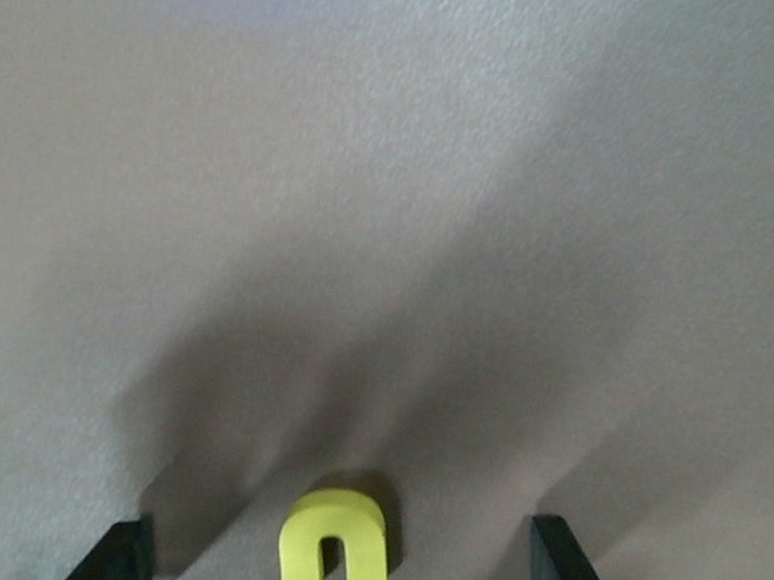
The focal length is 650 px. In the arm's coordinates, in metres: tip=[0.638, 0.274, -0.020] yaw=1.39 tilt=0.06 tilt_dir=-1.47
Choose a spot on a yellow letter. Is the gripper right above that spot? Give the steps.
Yellow letter: at (345, 515)
Going straight down, the gripper lands at: (342, 527)
Error right in the image ~ 0.003 m
Error up in the image ~ 0.016 m
Image right, in the arm's axes = (cos(yaw), sin(yaw)) = (cos(1.39), sin(1.39)) = (0.180, 0.984)
Image up, in the arm's axes = (-sin(yaw), cos(yaw)) = (-0.984, 0.180)
Move = error right * image right + error up * image up = 0.003 * (0.180, 0.984) + 0.016 * (-0.984, 0.180) = (-0.015, 0.006) m
New position = tip + move = (0.638, 0.274) + (-0.015, 0.006) = (0.623, 0.280) m
Length of the move = sqrt((-0.015)**2 + 0.006**2) = 0.016 m
Lined up (within 0.02 m)? 0.016 < 0.02, so yes
